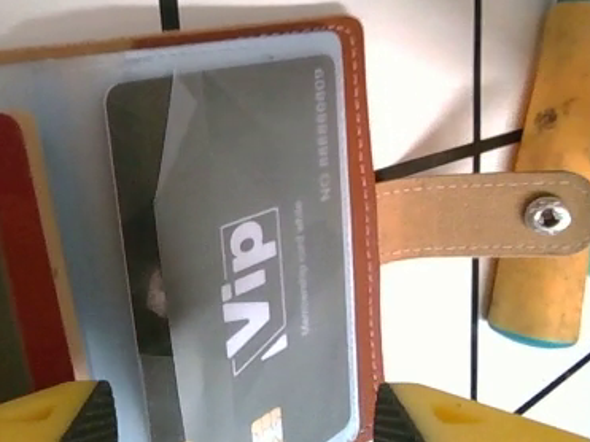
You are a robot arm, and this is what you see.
Straight-line distance, the surface at (447, 271) to the surface at (350, 417): 2 inches.
By my estimate, the surface at (345, 282) is 6 inches from the camera.
Of the surface at (508, 420) and the surface at (363, 242), the camera is closer to the surface at (508, 420).
Between the surface at (350, 417) and the surface at (457, 355), the one closer to the camera is the surface at (350, 417).
The surface at (447, 271) has a depth from the camera of 7 inches.
